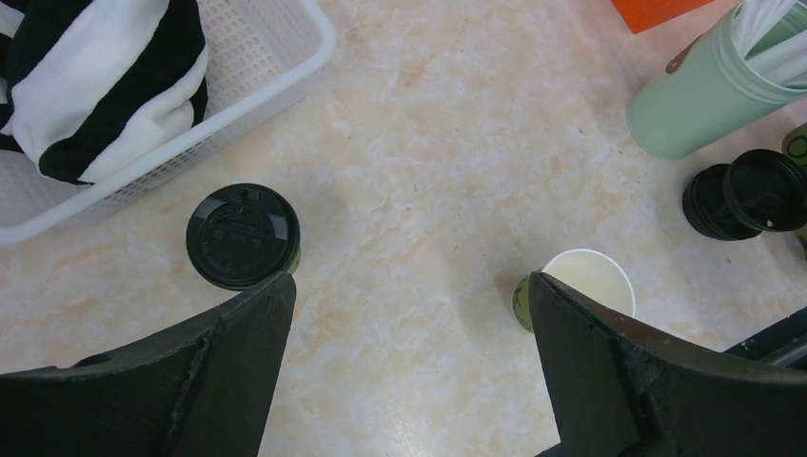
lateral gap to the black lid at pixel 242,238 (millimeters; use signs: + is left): 135
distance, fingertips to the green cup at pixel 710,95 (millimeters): 437
